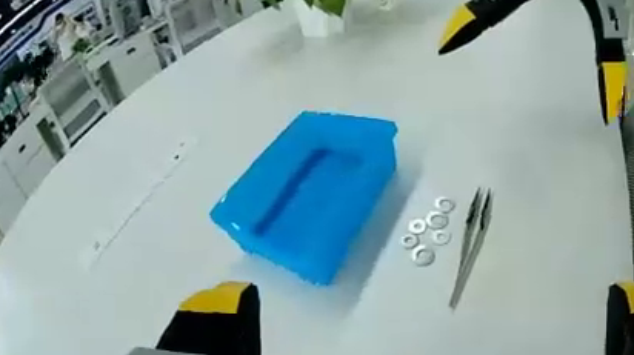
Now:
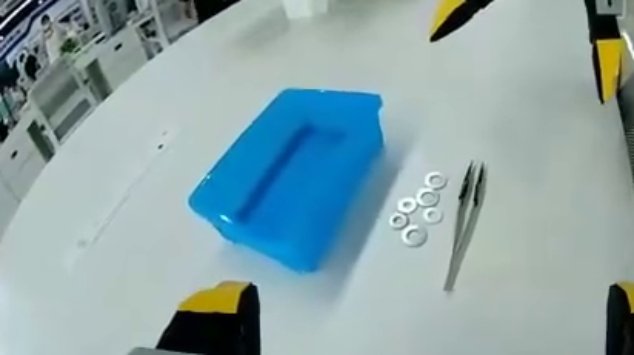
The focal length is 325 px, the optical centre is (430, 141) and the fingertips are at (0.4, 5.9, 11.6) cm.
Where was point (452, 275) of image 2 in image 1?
[457, 293]
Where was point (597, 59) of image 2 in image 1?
[603, 81]
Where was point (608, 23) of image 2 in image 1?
[614, 47]
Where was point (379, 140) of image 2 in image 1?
[392, 165]
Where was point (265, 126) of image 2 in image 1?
[284, 147]
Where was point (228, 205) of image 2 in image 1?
[247, 218]
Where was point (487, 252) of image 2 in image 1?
[492, 273]
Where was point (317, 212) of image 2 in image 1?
[334, 231]
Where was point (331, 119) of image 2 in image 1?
[347, 142]
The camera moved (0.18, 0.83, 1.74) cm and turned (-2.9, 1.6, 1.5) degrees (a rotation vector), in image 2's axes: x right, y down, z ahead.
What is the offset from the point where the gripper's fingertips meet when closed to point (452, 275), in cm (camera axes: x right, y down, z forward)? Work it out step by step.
Match in image 1: (457, 293)
Lens distortion: too large to triangulate
Depth by eye ≈ 21.4 cm
Right of the camera ≈ 1.5 cm
Down from the camera ≈ 9.4 cm
From the fingertips = (right, down, depth) − fingertips = (1.5, 9.4, 21.4) − (0.4, 5.9, 11.6) = (1.1, 3.5, 9.8) cm
Between the fingers? no
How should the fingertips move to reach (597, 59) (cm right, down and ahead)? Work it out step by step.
Match in image 1: (603, 81)
Lens distortion: too large to triangulate
Depth by eye ≈ 21.3 cm
Right of the camera ≈ 12.4 cm
Down from the camera ≈ -6.1 cm
From the fingertips = (right, down, depth) − fingertips = (12.4, -6.1, 21.3) − (0.4, 5.9, 11.6) = (12.0, -12.0, 9.7) cm
Between the fingers? no
